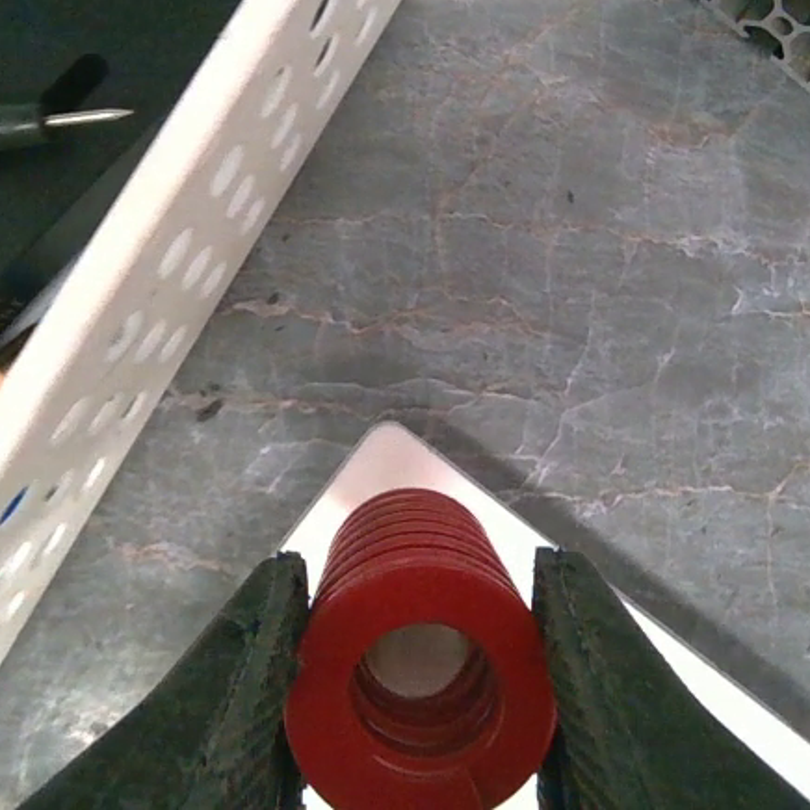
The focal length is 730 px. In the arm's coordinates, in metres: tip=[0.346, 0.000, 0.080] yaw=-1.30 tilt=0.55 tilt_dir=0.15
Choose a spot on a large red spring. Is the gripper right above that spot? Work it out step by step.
Large red spring: at (422, 708)
Spot straight below the gripper: (435, 626)
Offset right in the image: about -0.002 m
Offset up in the image: about -0.011 m
Image right, in the arm's axes = (cos(yaw), sin(yaw)) = (cos(-1.30), sin(-1.30)) = (0.267, -0.964)
Image up, in the arm's axes = (-sin(yaw), cos(yaw)) = (0.964, 0.267)
Move = offset right * image right + offset up * image up = -0.002 * (0.267, -0.964) + (-0.011) * (0.964, 0.267) = (-0.011, -0.001) m
Goal = tip + move = (0.346, 0.000) + (-0.011, -0.001) = (0.335, -0.001) m
Length of the move = sqrt((-0.011)^2 + (-0.001)^2) = 0.011 m
Lined up (within 0.02 m)? 0.011 < 0.02, so yes
